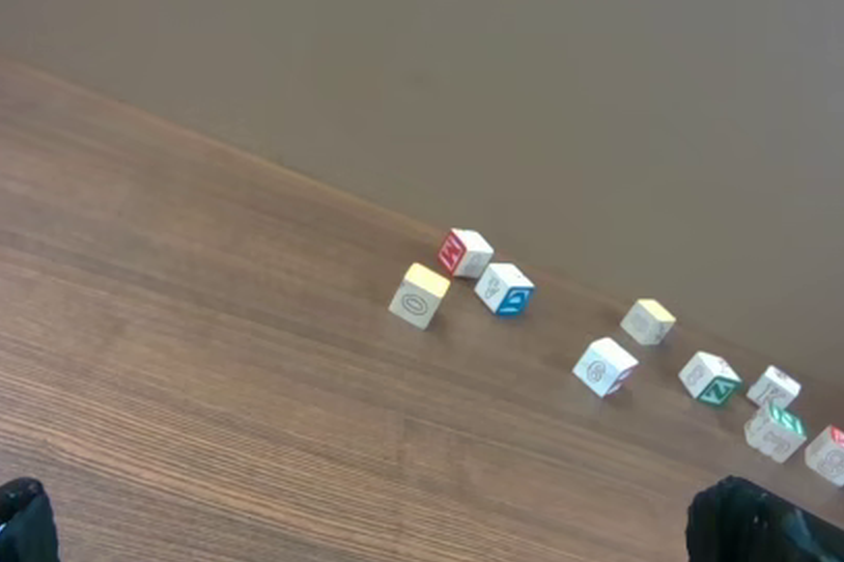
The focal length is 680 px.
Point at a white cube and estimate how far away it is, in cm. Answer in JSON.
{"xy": [836, 457], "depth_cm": 53.2}
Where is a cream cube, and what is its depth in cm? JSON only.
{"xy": [422, 291], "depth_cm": 46.9}
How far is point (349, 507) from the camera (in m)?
0.318
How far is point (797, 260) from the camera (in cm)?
65.4
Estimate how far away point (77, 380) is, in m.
0.316
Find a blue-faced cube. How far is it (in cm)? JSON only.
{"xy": [504, 291], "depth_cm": 53.3}
